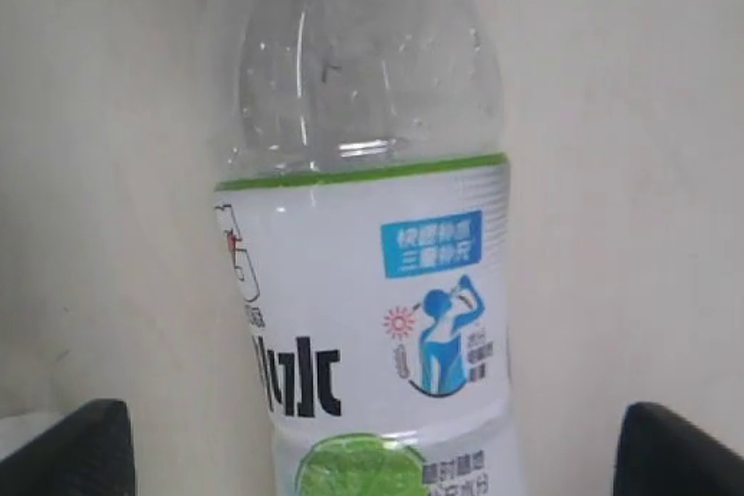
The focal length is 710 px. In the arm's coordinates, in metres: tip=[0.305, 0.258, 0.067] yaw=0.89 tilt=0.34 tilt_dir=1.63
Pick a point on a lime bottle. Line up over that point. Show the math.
Lime bottle: pixel (371, 342)
Spot straight below the gripper: (353, 414)
Gap right in the image ≈ 0.003 m
Gap up in the image ≈ 0.015 m
Image right, in the arm's axes = (cos(yaw), sin(yaw)) = (cos(0.89), sin(0.89)) = (0.629, 0.777)
Image up, in the arm's axes = (-sin(yaw), cos(yaw)) = (-0.777, 0.629)
Move = gap right * image right + gap up * image up = 0.003 * (0.629, 0.777) + 0.015 * (-0.777, 0.629) = (-0.010, 0.012) m
Goal = tip + move = (0.305, 0.258) + (-0.010, 0.012) = (0.295, 0.270) m
Distance to move = sqrt((-0.010)^2 + 0.012^2) = 0.016 m
Lined up before moving (within 0.02 m)? 0.016 < 0.02, so yes
